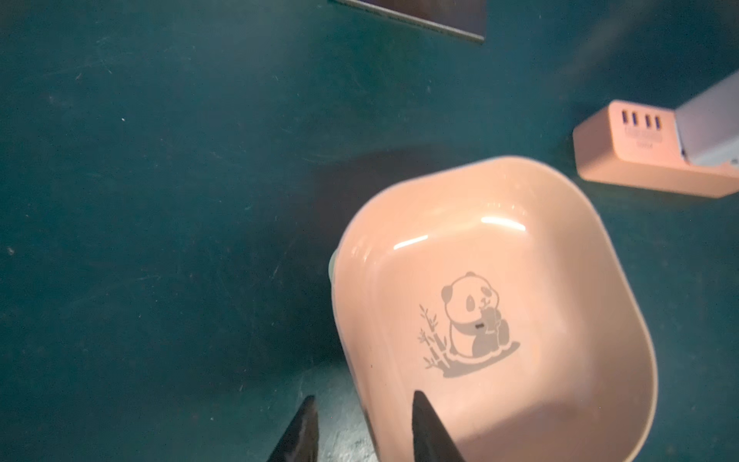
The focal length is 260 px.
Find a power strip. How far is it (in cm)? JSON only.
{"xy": [627, 140], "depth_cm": 19.4}
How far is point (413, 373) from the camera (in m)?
0.147
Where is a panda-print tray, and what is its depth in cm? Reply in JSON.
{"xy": [486, 310], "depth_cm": 16.1}
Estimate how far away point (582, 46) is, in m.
0.246
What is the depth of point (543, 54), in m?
0.237
